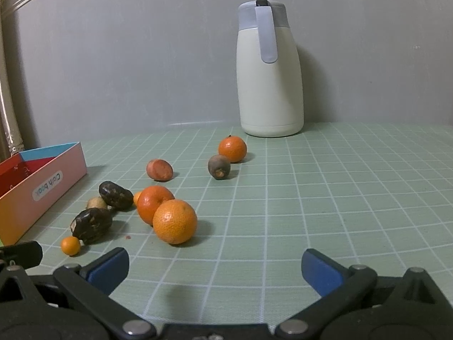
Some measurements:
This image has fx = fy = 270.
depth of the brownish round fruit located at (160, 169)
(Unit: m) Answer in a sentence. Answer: I'd estimate 0.356 m.
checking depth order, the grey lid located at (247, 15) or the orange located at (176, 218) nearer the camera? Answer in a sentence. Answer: That's the orange.
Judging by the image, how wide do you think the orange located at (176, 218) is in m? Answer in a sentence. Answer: My estimate is 0.038 m.
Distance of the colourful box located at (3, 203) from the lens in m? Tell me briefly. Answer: Approximately 0.235 m.
